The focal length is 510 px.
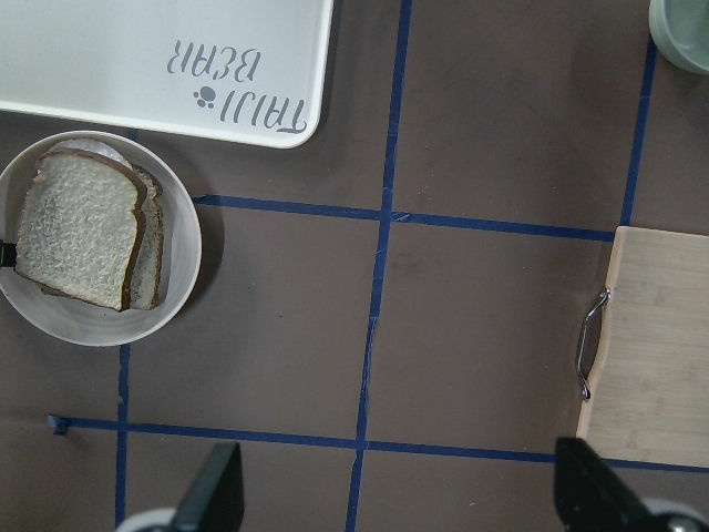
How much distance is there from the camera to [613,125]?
0.492m

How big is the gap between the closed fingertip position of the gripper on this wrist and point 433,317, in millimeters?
362

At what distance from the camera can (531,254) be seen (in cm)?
50.9

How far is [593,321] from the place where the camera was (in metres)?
0.520

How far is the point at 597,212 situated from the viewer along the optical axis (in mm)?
505

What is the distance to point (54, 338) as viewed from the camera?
510mm

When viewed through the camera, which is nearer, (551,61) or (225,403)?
(551,61)

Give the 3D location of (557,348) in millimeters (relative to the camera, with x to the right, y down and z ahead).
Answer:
(202, 88, 525)

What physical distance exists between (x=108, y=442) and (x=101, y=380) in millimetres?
67

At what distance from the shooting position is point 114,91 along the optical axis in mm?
474

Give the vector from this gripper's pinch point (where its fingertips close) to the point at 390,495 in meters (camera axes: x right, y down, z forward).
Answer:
(0.021, 0.188, 0.385)

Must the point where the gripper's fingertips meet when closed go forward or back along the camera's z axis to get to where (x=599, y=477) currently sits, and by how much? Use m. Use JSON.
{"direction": "back", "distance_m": 0.039}

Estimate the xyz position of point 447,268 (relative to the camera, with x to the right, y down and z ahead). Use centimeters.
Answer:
(8.5, 0.6, 50.9)

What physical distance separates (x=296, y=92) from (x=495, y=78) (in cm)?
18.8

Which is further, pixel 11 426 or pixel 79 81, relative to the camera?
pixel 11 426

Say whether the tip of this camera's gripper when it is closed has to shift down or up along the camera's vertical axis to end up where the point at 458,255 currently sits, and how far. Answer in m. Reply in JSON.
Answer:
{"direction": "up", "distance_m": 0.067}

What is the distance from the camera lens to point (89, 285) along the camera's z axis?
0.468 metres

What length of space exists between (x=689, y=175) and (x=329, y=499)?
1.614ft

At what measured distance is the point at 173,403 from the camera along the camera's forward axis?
0.522m

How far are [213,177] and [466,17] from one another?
281 mm

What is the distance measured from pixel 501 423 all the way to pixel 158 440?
1.166 feet

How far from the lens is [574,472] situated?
0.132 m

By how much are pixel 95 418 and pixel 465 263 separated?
0.407 m

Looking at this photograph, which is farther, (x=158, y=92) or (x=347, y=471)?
(x=347, y=471)

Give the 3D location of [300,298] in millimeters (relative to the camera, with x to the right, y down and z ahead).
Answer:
(-60, 36, 509)
